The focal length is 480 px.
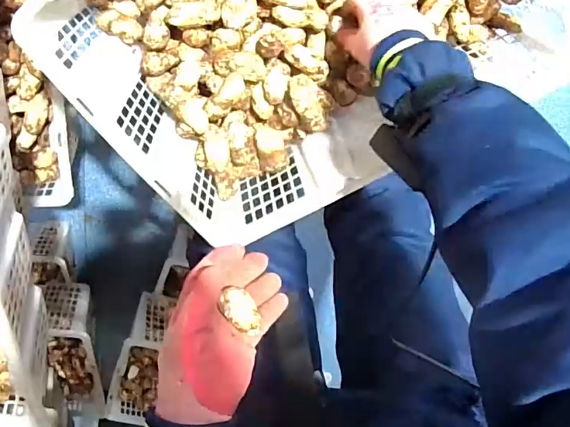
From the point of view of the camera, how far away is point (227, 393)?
1.140 feet

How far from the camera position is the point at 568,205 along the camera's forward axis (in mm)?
259

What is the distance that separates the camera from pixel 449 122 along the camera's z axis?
1.076ft

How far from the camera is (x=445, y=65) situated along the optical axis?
36.8 cm

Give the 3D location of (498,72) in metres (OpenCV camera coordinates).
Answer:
(0.250, -0.173, 0.509)

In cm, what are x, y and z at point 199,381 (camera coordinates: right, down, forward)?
(-6.2, 12.0, 32.4)

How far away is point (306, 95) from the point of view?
1.697ft

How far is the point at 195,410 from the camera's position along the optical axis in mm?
318

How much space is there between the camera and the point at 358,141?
52.9 cm

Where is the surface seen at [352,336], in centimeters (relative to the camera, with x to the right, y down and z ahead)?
(8.7, 15.7, 59.5)

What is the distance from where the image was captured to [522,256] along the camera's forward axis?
0.270 metres

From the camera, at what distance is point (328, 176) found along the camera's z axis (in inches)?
20.41
